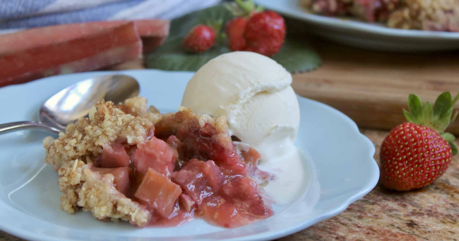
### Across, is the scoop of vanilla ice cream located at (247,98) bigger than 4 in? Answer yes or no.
No

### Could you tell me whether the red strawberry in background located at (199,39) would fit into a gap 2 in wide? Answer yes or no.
Yes

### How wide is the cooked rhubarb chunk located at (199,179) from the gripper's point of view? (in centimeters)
About 2.2 cm across.

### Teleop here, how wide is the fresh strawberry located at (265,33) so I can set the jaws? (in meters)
My estimate is 0.030 m.

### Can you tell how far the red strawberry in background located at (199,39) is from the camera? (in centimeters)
Around 46.8 cm.

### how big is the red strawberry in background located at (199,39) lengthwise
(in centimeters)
Approximately 2.8 cm.

